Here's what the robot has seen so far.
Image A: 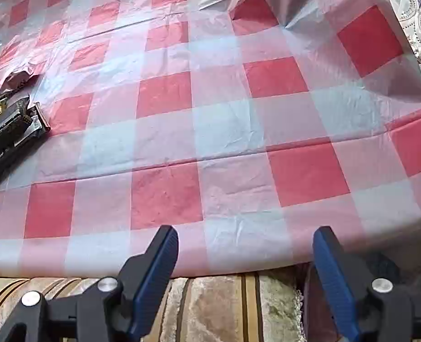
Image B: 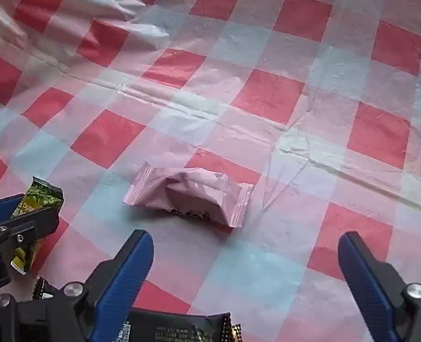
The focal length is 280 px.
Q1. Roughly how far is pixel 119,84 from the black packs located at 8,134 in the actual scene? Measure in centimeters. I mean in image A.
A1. The distance separating pixel 119,84 and the black packs located at 8,134 is roughly 14.0 centimetres.

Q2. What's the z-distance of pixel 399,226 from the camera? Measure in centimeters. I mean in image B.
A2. Judging by eye, pixel 399,226 is 17.5 centimetres from the camera.

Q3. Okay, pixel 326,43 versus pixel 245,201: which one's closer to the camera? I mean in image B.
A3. Of pixel 326,43 and pixel 245,201, the camera is closer to pixel 245,201.

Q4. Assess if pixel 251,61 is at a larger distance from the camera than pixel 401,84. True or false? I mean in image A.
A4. True.

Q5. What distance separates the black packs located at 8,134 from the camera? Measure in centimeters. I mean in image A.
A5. The distance between the lens and the black packs located at 8,134 is 24.5 centimetres.

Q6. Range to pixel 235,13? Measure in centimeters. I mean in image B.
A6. Pixel 235,13 is at a depth of 29.2 centimetres.

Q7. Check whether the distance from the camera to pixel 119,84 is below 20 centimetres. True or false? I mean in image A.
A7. False.

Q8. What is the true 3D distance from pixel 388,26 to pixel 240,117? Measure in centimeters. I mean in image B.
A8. Taking depth into account, pixel 388,26 and pixel 240,117 are 19.7 centimetres apart.

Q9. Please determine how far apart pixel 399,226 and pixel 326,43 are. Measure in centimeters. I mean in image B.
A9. The direct distance between pixel 399,226 and pixel 326,43 works out to 19.7 centimetres.

